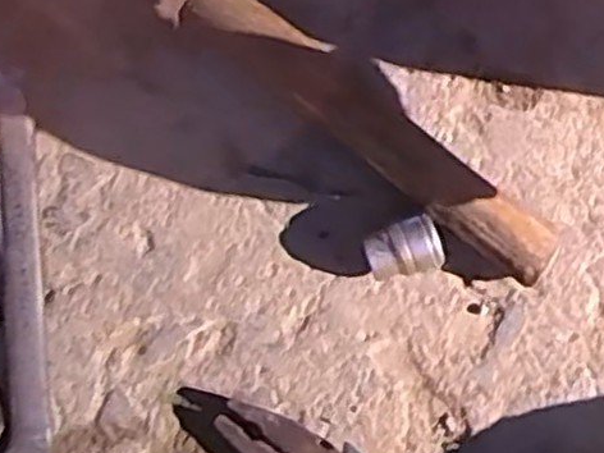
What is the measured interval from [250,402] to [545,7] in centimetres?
28.2

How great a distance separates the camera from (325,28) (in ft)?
1.727

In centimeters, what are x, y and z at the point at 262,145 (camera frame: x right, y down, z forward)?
(-2.1, -4.5, 51.2)

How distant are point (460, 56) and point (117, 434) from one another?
0.278m

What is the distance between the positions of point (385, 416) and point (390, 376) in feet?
0.066

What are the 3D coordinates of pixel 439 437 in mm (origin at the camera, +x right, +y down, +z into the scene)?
(69, 104, 464)

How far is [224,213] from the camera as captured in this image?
19.68 inches

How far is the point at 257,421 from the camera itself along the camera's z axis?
45.4 cm

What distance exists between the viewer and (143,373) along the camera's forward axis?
0.477 meters

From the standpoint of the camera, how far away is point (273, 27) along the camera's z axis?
499mm

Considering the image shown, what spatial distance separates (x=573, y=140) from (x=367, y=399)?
0.185m

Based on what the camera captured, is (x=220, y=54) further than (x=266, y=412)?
Yes

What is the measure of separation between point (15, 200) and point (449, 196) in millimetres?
222

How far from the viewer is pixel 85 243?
1.629ft

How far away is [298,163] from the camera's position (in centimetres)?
50.9

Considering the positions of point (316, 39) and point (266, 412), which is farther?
point (316, 39)

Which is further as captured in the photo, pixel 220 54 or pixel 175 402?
pixel 220 54

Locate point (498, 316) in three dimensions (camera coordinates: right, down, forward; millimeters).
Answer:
(103, 47, 481)

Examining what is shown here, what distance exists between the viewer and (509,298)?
483mm

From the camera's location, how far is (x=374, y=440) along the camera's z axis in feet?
1.516

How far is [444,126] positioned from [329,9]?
97 millimetres
